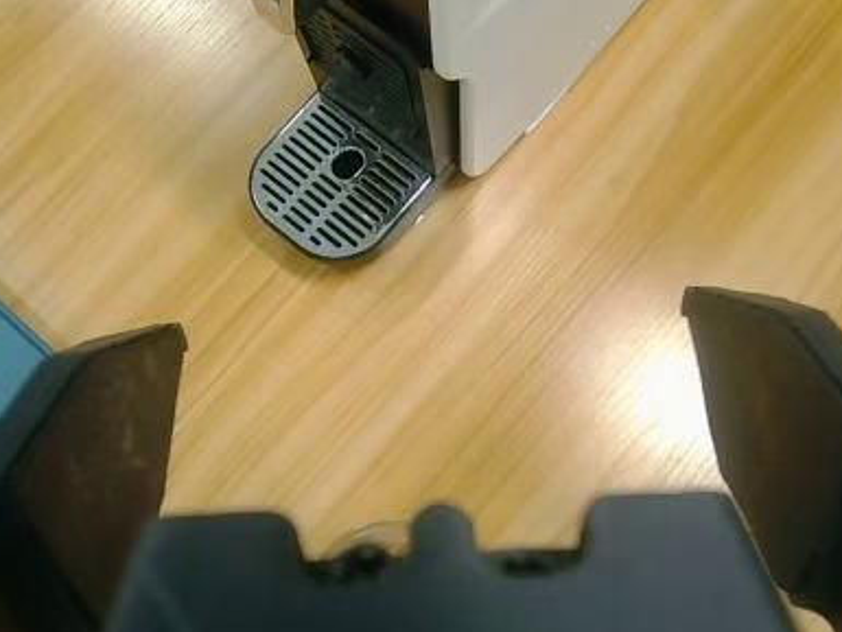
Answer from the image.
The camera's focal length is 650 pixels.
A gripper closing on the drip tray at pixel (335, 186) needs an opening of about 8.4 centimeters.
